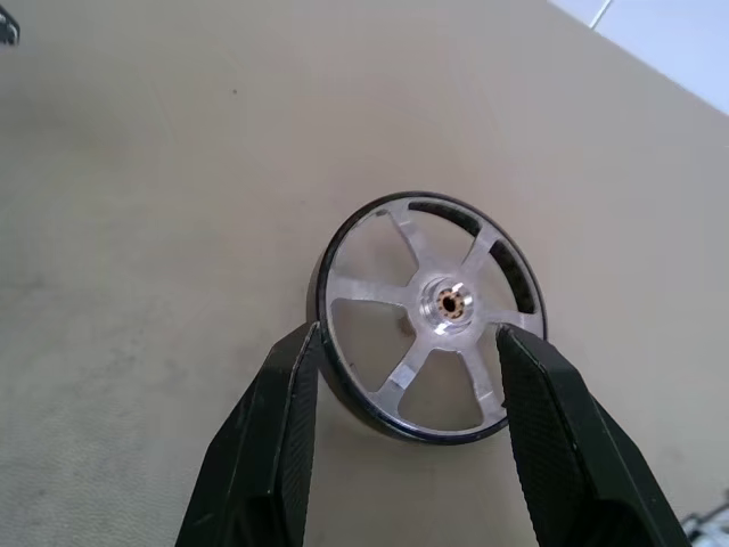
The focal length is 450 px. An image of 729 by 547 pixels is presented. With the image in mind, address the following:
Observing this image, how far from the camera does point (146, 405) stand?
4.79 inches

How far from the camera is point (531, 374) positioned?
81 millimetres

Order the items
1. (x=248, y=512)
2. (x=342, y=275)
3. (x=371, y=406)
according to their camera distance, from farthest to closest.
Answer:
(x=342, y=275) → (x=371, y=406) → (x=248, y=512)

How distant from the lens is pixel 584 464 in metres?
0.064

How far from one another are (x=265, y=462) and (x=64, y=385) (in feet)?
0.280

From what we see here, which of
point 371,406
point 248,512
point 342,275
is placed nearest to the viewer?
point 248,512

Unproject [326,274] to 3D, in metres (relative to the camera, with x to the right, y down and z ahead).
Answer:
(-0.008, 0.000, 0.113)

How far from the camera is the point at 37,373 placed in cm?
11.8

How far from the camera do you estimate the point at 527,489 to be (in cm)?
8.0

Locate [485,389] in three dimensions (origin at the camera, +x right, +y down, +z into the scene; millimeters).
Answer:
(35, 32, 123)

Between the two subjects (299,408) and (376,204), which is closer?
(299,408)

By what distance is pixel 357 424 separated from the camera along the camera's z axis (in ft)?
0.395

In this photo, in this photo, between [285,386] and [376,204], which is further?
[376,204]

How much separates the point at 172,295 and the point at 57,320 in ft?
0.105

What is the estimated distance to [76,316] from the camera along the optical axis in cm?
13.1

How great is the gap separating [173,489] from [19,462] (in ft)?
0.118

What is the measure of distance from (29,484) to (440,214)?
0.406 feet

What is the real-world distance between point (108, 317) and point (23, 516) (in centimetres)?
5.4

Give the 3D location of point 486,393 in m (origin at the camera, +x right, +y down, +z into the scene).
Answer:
(0.035, 0.033, 0.123)

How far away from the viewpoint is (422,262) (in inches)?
4.97

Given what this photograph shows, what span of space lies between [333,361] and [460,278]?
0.141 ft

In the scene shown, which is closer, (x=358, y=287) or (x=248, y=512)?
(x=248, y=512)

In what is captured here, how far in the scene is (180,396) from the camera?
0.126 m
